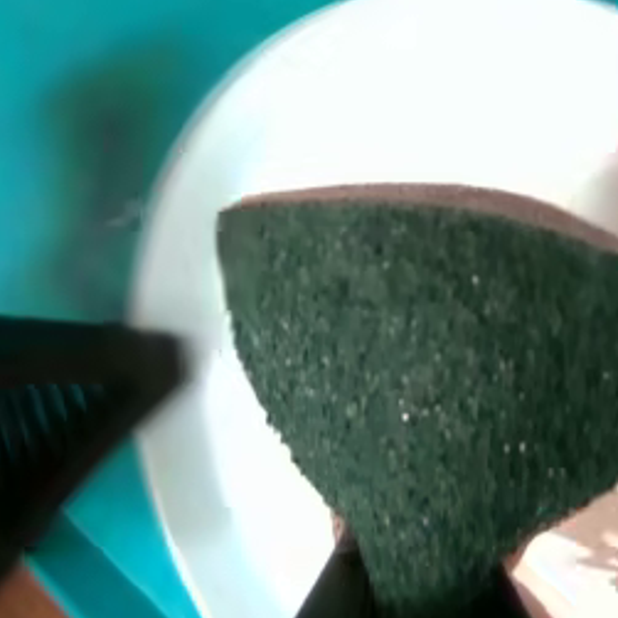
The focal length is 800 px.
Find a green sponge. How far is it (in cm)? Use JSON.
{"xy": [481, 355], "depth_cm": 8.4}
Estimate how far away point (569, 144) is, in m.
0.162
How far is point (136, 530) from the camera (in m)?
0.260
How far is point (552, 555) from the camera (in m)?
0.173
